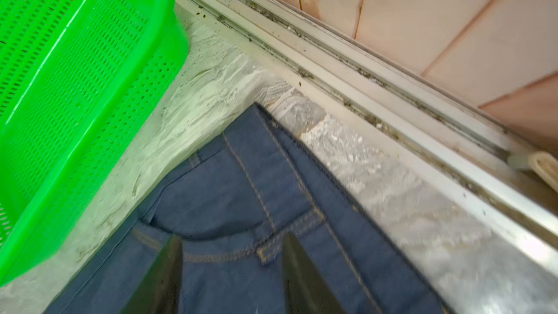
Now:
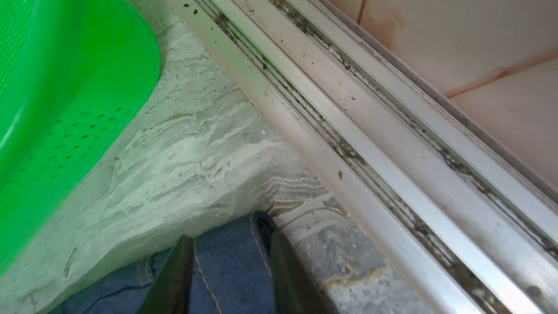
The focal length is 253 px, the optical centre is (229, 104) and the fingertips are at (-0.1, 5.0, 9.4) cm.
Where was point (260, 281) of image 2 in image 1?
[262, 135]
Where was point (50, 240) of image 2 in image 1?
[119, 176]
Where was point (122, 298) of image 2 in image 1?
[180, 181]
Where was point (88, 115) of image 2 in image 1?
[161, 59]
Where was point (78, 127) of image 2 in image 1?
[156, 67]
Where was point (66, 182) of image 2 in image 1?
[134, 124]
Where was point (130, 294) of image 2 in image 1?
[185, 176]
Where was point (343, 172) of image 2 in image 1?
[302, 82]
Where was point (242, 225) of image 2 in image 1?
[249, 110]
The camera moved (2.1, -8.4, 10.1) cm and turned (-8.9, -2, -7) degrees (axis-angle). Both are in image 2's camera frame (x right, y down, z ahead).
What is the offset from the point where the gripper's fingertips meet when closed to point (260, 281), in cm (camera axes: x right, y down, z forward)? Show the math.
In image 1: (262, 135)
Lens distortion: small
Corrected for the turn = (262, 135) rotated by (8.9, 2, 7) degrees = (269, 100)
Shift in y = 100 - 281 = -181 px
Pixels from centre = 100 - 104 = -4 px
Depth = (focal length * move down - pixels from centre * move ahead) / shift = (253 * (-8.4) - (-4) * 10.1) / (-181) = (-2125.2 - (-40.4)) / (-181) = -2084.8 / (-181) = 11.5 cm
Right of the camera ≈ 1.5 cm
Down from the camera ≈ 7.6 cm
Offset = (right, down, depth) - fingertips = (1.5, 7.6, 11.5) - (-0.1, 5.0, 9.4) = (1.6, 2.6, 2.1) cm
If I closed now, would that point be between the fingertips? no
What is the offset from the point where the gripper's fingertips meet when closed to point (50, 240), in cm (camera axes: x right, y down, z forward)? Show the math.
In image 1: (119, 176)
Lens distortion: small
Corrected for the turn = (119, 176) rotated by (8.9, 2, 7) degrees = (127, 122)
Shift in y = 122 - 240 = -118 px
Pixels from centre = 122 - 104 = 18 px
Depth = (focal length * move down - pixels from centre * move ahead) / shift = (253 * (-8.4) - 18 * 10.1) / (-118) = (-2125.2 - 181.8) / (-118) = -2307 / (-118) = 19.6 cm
Right of the camera ≈ -13.8 cm
Down from the camera ≈ 9.9 cm
Offset = (right, down, depth) - fingertips = (-13.8, 9.9, 19.6) - (-0.1, 5.0, 9.4) = (-13.7, 4.9, 10.2) cm
If I closed now, would that point be between the fingertips? no
